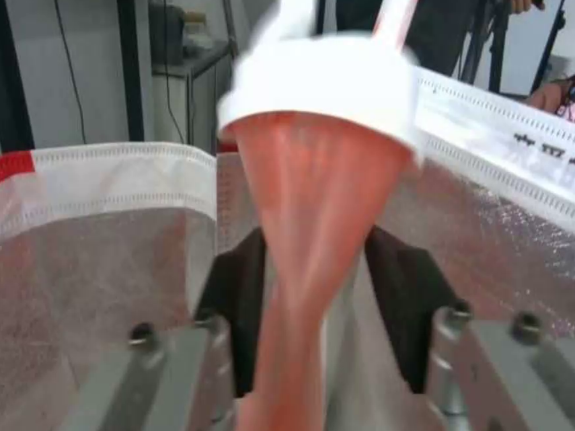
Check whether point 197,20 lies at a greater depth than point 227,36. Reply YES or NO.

NO

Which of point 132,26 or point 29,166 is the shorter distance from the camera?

Point 29,166

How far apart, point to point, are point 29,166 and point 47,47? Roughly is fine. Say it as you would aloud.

Eighty-eight centimetres

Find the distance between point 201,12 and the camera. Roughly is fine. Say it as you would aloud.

Two hundred seventeen centimetres

